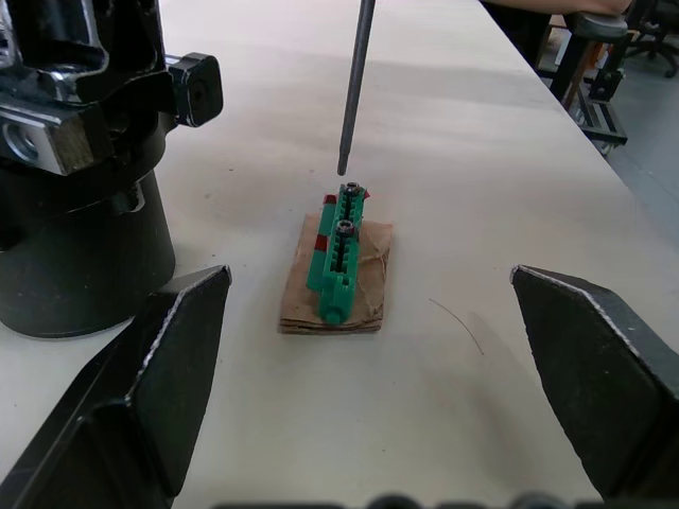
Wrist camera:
For the log: distance between the small green-brown box @ (x=340, y=261) and pixel (x=469, y=491) (centimeters)?
6.3

For the log: distance between pixel (x=251, y=150) and pixel (x=236, y=372) (centimeters)?
11.8

For the log: distance between pixel (x=441, y=390) and pixel (x=544, y=104) (centimeters)?
22.9

For the log: distance between pixel (x=543, y=156) and pixel (x=125, y=332) (centimeters)?
20.1

How far does pixel (x=544, y=104) lie from the point of view of this shot (centimeters)?
26.2

